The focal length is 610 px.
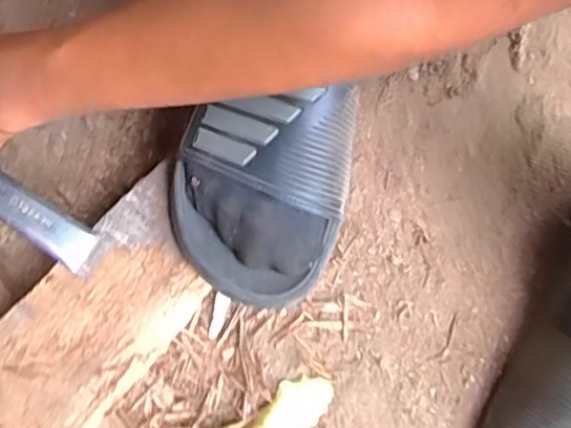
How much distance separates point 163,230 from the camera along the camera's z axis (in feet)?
1.250

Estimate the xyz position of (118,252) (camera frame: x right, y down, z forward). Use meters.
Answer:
(-0.103, 0.023, 0.375)

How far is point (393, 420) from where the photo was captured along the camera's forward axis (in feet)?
1.430

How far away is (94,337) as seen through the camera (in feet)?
1.173

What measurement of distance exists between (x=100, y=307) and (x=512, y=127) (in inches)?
13.14

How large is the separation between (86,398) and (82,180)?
18.8 centimetres

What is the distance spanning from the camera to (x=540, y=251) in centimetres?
46.2

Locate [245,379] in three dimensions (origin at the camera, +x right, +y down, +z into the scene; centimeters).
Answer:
(-2.9, 11.2, 43.4)

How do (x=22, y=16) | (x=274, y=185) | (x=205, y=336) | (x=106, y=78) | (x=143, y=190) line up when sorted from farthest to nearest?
1. (x=22, y=16)
2. (x=205, y=336)
3. (x=143, y=190)
4. (x=274, y=185)
5. (x=106, y=78)

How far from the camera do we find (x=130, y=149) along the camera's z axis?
18.78 inches

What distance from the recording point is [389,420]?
436mm

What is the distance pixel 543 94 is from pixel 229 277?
301 millimetres

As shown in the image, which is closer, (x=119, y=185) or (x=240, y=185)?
(x=240, y=185)

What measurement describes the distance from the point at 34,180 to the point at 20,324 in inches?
6.20

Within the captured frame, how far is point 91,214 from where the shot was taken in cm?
46.9

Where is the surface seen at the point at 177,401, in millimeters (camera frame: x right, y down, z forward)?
(-74, 126, 431)

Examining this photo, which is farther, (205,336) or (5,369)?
(205,336)

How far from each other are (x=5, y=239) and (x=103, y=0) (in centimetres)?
21.8

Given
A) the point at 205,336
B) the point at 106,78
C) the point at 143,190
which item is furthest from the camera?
the point at 205,336

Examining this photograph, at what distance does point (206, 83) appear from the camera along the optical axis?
0.257 meters

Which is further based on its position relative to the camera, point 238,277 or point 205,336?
point 205,336

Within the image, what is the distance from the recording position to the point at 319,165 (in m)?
0.341

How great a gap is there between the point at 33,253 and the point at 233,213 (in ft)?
0.665
